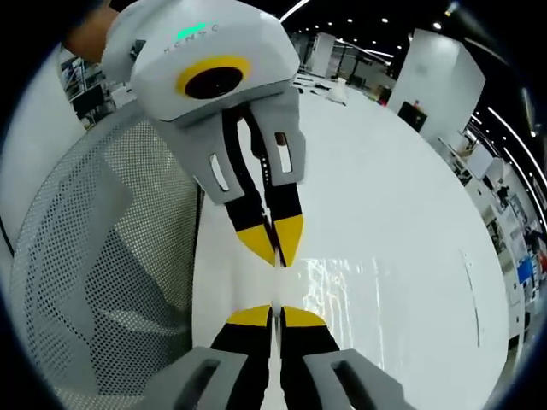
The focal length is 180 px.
Of pixel [188, 122] and pixel [201, 295], the more remote from the camera is pixel [201, 295].
The Euclidean distance from pixel [397, 230] to pixel [360, 92] measures 146 centimetres.
For pixel [170, 129] versus pixel [369, 174], the deeper object is pixel [369, 174].
From the lens, pixel [397, 230] is about 27 centimetres away.
